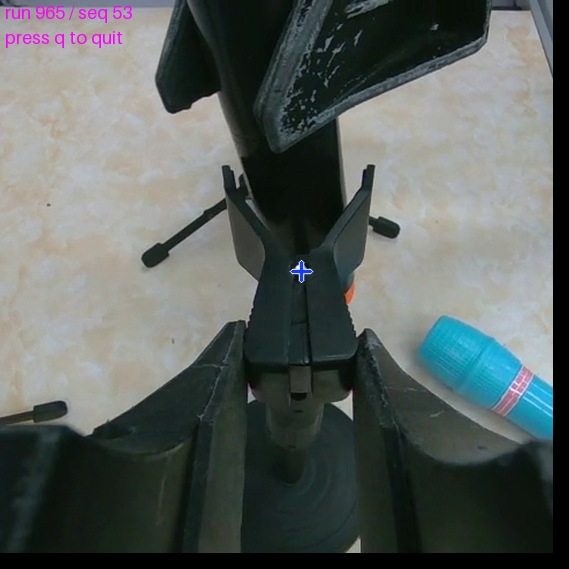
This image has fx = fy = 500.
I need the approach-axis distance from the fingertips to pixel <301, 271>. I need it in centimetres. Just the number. 1.6
